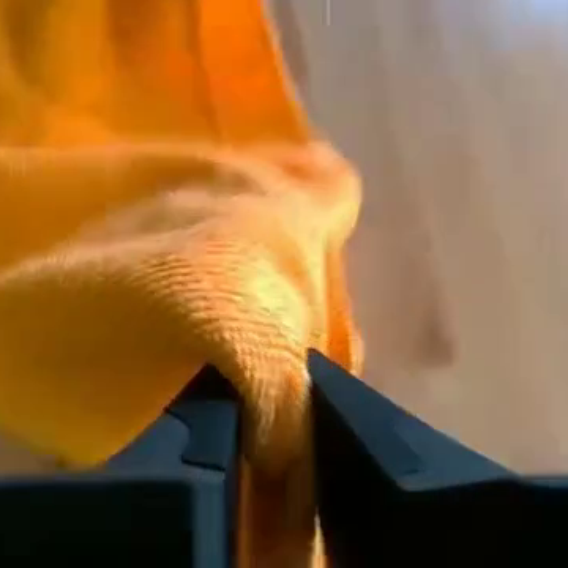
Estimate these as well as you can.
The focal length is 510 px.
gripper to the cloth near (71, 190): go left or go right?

Left

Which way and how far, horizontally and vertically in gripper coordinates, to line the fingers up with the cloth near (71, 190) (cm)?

Left 6 centimetres, then up 3 centimetres

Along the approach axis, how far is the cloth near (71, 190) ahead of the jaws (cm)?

6 centimetres

